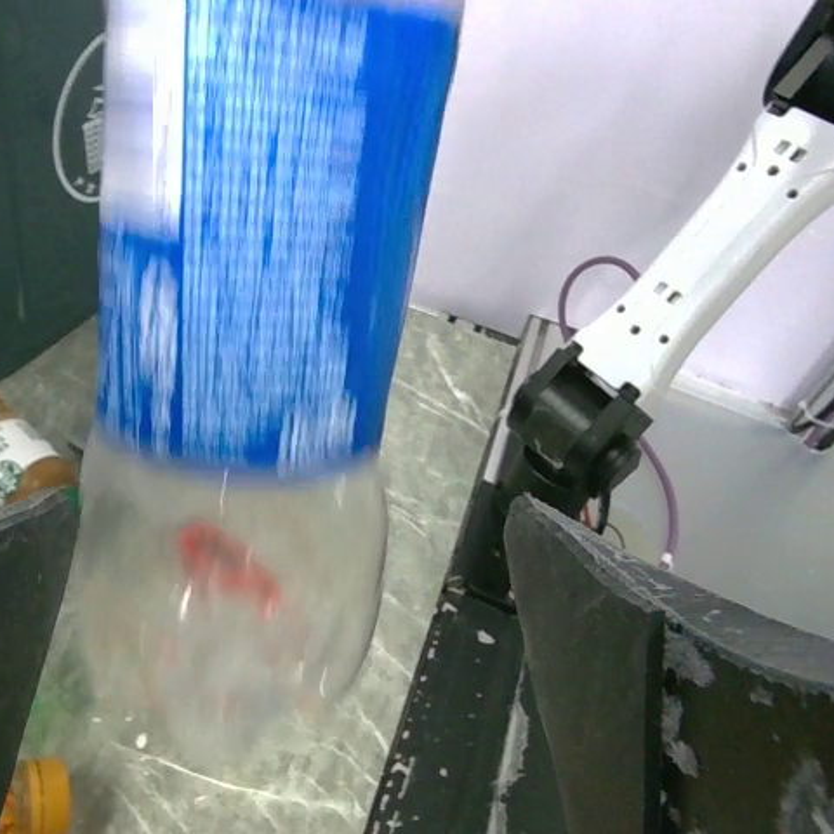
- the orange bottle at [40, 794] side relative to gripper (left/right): left
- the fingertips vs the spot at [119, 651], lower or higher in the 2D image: higher
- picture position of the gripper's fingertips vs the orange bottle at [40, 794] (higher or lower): higher
